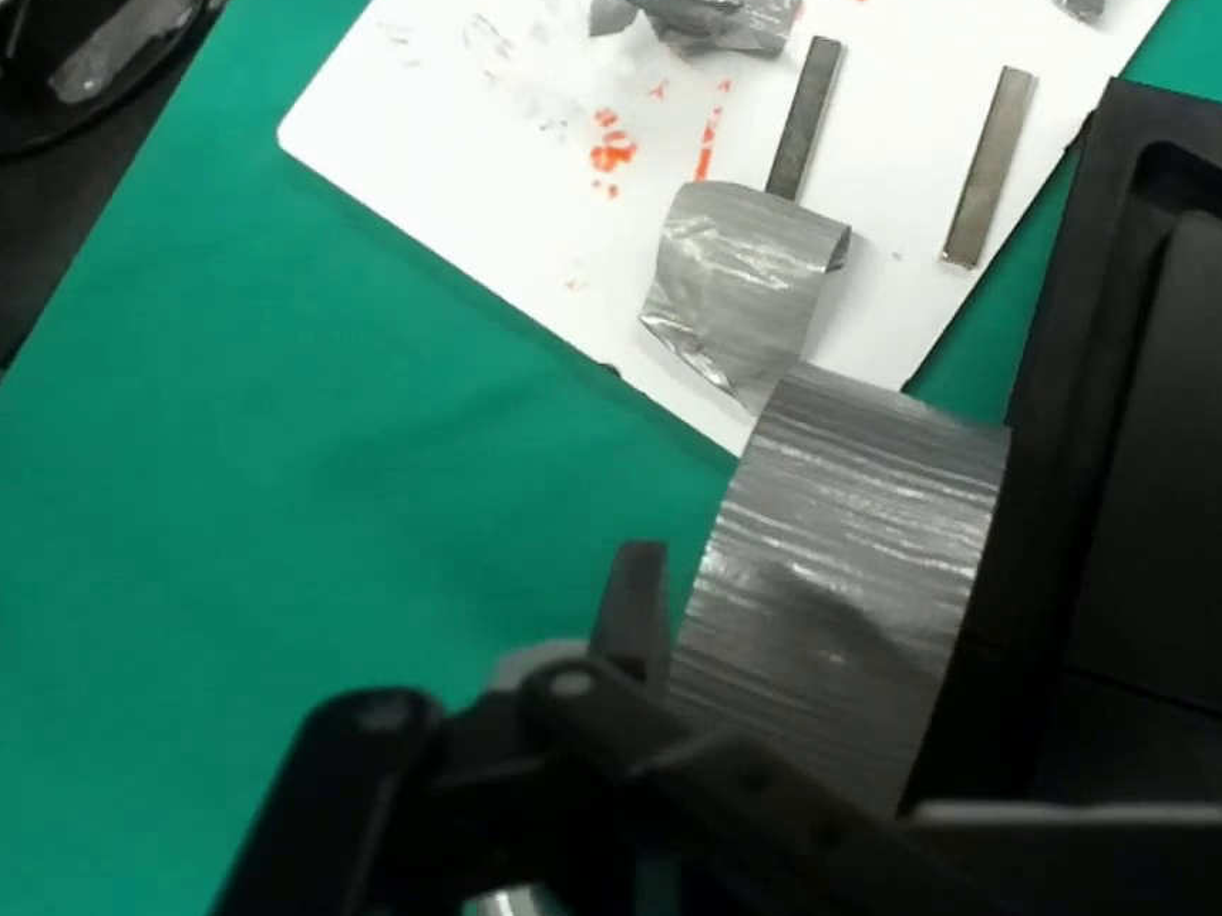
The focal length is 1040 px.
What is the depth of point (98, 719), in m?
0.305
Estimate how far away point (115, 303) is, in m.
0.325
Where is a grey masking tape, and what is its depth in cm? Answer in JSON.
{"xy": [859, 499], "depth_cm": 19.9}
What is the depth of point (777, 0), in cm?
30.7
